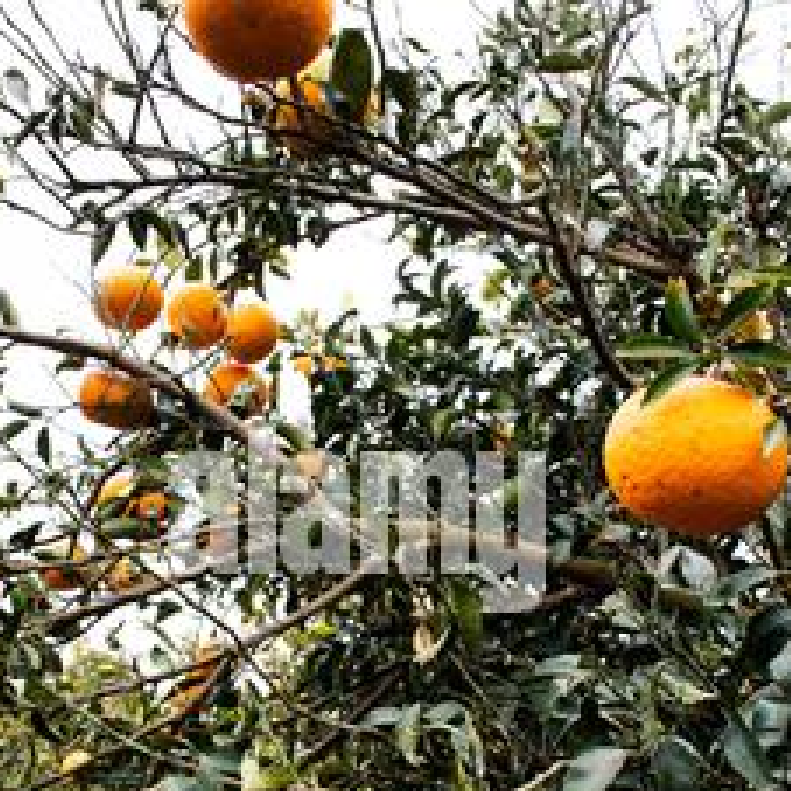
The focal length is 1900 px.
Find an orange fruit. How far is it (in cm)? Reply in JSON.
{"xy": [694, 456], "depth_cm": 90.0}
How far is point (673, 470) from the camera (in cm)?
90.5
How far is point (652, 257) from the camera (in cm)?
132.6
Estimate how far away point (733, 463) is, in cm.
90.0
